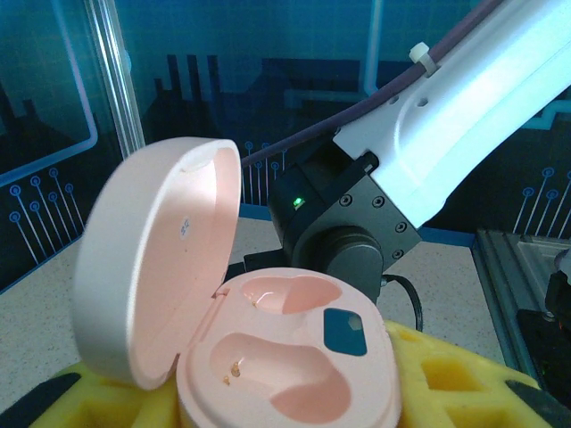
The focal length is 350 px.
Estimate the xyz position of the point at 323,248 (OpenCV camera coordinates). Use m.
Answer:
(0.018, 0.017, 0.168)

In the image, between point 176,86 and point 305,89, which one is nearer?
point 305,89

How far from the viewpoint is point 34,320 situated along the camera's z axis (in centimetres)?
47.4

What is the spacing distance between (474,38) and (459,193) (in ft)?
1.694

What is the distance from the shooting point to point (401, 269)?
0.556m

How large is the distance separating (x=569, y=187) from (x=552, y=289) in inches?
13.02

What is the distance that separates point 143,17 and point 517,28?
0.672 meters

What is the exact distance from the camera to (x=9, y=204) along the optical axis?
0.546m

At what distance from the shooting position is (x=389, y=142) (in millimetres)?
164

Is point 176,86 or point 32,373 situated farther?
point 176,86

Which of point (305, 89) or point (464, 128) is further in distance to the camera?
point (305, 89)

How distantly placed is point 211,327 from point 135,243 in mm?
29

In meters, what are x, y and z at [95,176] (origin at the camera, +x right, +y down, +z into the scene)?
(-0.386, -0.074, 0.703)

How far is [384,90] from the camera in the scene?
186mm

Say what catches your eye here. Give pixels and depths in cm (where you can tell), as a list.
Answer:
- lid [152,267]
- pink charging case [285,357]: 6.1 cm
- small dark panel [346,330]: 6.7 cm

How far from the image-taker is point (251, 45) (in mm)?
609

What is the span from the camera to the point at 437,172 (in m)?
0.172

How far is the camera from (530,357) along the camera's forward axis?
403 mm
